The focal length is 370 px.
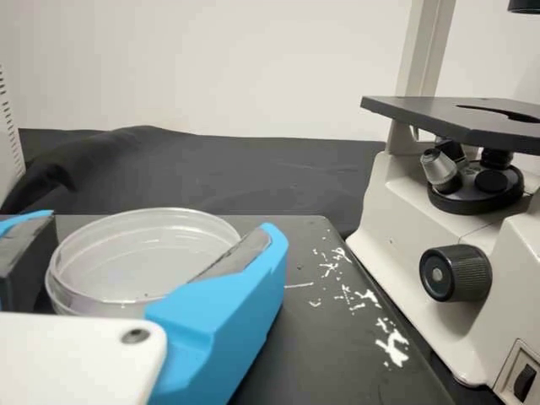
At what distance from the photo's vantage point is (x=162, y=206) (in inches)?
22.92

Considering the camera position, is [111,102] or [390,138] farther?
[111,102]

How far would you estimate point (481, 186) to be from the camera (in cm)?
31.9

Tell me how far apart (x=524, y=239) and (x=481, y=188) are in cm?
7.8

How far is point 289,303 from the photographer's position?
17.3 cm

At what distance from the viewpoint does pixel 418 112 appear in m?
0.30

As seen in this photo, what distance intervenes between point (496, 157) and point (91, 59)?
1006 millimetres

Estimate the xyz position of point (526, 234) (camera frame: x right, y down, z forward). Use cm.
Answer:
(17.7, 2.2, 25.4)

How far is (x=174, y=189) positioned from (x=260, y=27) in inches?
22.13

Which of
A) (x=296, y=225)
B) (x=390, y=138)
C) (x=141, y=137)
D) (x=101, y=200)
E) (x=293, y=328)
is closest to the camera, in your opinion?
(x=293, y=328)

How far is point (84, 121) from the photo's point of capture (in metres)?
1.07

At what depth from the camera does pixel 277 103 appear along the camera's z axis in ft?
3.47

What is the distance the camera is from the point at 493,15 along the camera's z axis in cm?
96.5

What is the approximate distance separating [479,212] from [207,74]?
859 millimetres

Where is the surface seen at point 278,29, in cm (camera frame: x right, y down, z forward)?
(3.0, -45.8, 97.7)

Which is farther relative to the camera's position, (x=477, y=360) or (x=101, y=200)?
(x=101, y=200)

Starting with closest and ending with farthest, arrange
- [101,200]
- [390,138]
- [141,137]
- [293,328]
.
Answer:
[293,328] < [390,138] < [101,200] < [141,137]

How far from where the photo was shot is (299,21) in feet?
3.18

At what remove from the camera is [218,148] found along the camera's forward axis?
36.04 inches

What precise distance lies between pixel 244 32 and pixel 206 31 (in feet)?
0.33

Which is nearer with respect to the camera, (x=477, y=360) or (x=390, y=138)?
(x=477, y=360)

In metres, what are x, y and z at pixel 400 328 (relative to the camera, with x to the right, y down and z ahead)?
(0.058, 0.054, 0.160)

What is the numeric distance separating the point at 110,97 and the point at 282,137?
494 millimetres
